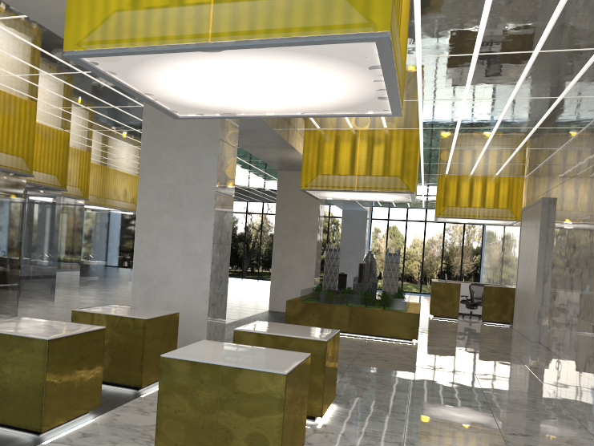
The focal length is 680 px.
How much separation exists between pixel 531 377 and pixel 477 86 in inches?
246

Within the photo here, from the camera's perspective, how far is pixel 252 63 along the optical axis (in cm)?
702

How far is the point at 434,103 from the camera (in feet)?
56.4

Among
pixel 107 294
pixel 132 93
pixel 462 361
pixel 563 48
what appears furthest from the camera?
pixel 107 294

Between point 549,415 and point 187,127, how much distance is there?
7.79 metres

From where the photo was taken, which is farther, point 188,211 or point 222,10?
point 188,211

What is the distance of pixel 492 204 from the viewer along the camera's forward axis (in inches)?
1210

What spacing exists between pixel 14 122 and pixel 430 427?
12193 mm

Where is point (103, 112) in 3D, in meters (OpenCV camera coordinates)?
(-5.35, -3.17, 18.92)

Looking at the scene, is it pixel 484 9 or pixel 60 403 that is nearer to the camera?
pixel 60 403

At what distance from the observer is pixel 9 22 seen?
1100 cm

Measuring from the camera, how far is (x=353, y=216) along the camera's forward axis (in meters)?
49.1

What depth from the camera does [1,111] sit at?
52.4ft

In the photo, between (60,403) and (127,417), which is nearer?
(60,403)

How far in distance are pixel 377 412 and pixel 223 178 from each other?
5.30 meters

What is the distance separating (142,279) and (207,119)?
3.37 metres

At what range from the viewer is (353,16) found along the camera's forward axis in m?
6.17

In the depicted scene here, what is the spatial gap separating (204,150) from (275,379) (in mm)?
7336

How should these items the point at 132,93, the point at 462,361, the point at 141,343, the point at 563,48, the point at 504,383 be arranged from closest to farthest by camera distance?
the point at 132,93
the point at 141,343
the point at 563,48
the point at 504,383
the point at 462,361

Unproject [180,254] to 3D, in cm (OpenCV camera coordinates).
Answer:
(-221, 61, 1324)

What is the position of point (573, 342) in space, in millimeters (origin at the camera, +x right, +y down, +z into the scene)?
(6452, 2935, 19102)

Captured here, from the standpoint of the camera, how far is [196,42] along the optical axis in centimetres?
639

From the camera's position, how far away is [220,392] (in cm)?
679
